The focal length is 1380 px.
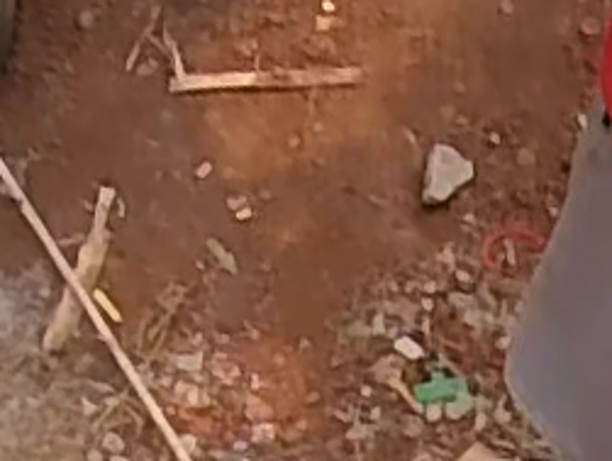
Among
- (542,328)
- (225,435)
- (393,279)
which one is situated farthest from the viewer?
(393,279)

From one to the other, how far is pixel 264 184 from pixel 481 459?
485mm

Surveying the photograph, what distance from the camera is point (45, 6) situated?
76.84 inches

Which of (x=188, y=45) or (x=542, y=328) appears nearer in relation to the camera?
(x=542, y=328)

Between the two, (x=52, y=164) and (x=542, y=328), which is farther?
(x=52, y=164)

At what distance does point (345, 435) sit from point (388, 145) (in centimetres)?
46.1

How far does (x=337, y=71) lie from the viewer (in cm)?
194.7

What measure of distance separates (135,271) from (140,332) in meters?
0.089

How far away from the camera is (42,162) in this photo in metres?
1.865

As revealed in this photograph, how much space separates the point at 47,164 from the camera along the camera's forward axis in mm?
1861

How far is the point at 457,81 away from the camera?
193.9 centimetres

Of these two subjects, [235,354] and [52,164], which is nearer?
[235,354]

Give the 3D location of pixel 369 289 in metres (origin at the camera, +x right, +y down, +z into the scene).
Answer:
(0.081, 0.075, 1.773)

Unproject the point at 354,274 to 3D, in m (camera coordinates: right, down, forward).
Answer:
(0.063, 0.057, 1.790)

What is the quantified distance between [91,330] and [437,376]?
42.4 centimetres

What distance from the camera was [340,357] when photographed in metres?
1.698

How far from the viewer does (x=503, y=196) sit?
6.153 ft

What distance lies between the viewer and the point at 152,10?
6.418 ft

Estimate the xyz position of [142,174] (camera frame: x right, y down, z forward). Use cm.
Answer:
(-21.6, -7.4, 182.6)

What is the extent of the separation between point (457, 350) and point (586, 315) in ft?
2.576

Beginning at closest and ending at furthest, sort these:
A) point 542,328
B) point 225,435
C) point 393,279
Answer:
point 542,328
point 225,435
point 393,279

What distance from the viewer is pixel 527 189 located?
6.203 ft

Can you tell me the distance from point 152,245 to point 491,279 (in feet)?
1.443
